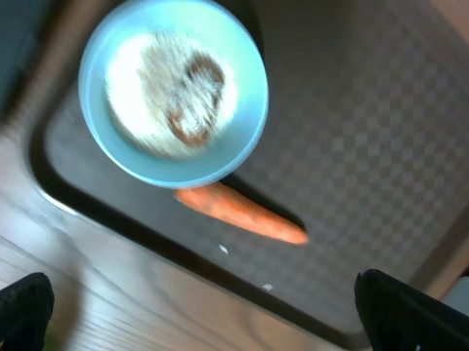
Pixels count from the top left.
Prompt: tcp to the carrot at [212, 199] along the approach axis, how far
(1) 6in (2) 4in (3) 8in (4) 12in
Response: 1

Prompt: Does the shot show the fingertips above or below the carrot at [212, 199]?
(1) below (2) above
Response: 1

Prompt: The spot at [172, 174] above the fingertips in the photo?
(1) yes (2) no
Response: 1

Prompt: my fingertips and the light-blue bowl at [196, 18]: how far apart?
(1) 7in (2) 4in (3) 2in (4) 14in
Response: 1

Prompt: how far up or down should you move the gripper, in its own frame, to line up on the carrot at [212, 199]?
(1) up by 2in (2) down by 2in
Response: 2

